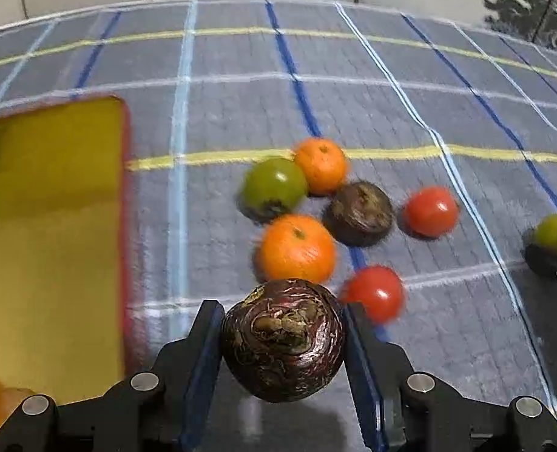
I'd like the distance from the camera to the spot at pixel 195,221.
8.6 in.
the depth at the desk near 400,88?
13.2 in.
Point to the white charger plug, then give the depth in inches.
I can't tell, because I don't see any white charger plug.
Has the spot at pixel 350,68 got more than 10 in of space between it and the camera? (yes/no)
Yes.
